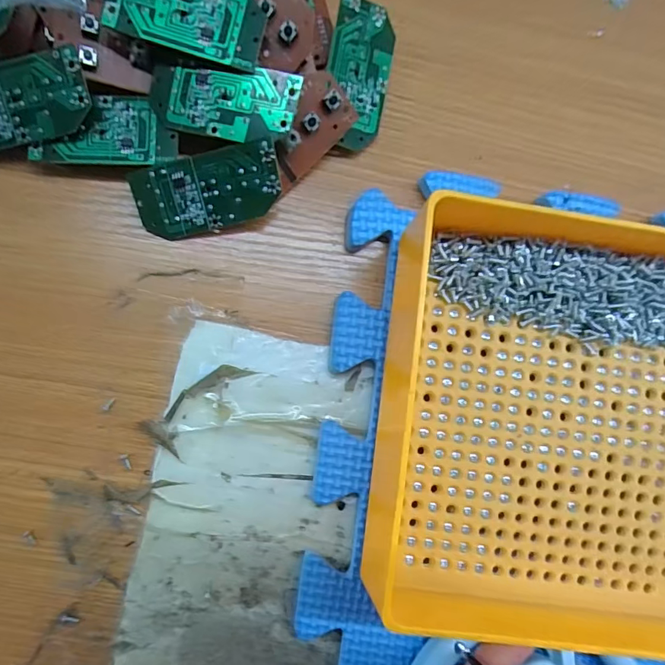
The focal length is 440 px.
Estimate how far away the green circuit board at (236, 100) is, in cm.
17.7
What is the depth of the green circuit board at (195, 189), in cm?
18.2
